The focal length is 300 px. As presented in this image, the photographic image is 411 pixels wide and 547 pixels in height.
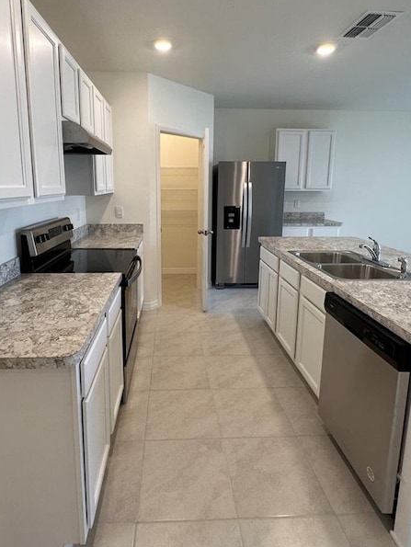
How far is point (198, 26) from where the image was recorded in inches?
80.5

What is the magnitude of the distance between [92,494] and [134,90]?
330 cm

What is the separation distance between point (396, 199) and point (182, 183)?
376cm

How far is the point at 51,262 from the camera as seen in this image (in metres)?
2.05

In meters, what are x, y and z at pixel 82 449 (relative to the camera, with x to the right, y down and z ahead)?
(-0.45, 0.62, 1.15)

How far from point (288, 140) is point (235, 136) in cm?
83

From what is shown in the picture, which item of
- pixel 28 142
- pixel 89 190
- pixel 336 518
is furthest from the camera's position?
pixel 89 190

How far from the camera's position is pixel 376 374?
142 centimetres

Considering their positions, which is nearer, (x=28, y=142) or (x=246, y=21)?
(x=28, y=142)

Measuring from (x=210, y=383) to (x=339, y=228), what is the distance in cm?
391

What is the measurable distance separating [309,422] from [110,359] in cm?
131

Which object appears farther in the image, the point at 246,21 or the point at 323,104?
the point at 323,104

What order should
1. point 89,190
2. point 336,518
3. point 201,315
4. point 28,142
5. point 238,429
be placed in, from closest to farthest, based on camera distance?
point 28,142
point 336,518
point 238,429
point 89,190
point 201,315

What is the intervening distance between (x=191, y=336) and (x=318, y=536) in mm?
1769

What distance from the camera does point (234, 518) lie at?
1507mm

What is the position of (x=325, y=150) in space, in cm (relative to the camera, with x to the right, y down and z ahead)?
(185, -194, 462)

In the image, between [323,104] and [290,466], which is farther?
[323,104]

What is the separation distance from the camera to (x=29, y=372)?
3.36 ft

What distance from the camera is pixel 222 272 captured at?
4.51 meters

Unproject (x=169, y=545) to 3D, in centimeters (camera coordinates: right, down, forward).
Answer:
(-16, 108, 138)

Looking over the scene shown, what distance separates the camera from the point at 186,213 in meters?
4.89

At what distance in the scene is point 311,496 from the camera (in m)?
1.63

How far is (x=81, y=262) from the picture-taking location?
2.21 meters
